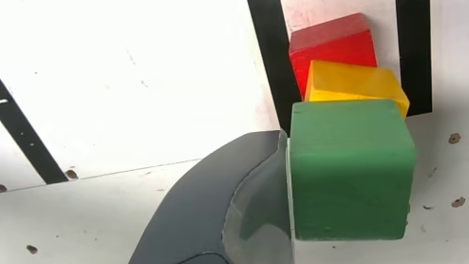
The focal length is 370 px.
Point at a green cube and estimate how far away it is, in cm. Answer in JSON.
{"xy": [351, 169], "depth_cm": 11.7}
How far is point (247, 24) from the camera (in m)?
0.21
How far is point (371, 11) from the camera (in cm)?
20.5
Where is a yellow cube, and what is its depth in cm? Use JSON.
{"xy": [353, 83], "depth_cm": 15.8}
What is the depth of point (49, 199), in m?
0.29
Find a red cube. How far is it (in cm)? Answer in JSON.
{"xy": [331, 41], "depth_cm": 17.5}
